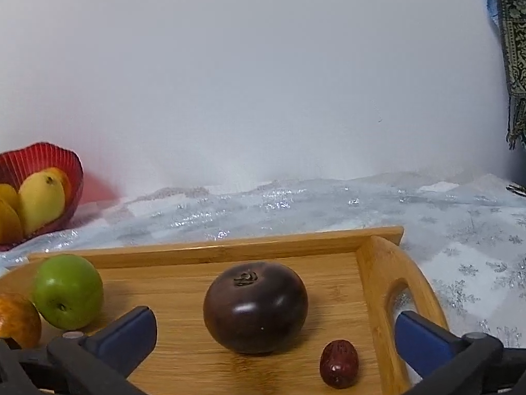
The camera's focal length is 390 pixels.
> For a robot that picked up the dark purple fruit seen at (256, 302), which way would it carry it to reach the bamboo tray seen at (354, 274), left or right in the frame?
right
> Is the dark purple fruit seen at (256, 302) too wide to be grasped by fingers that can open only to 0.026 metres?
yes
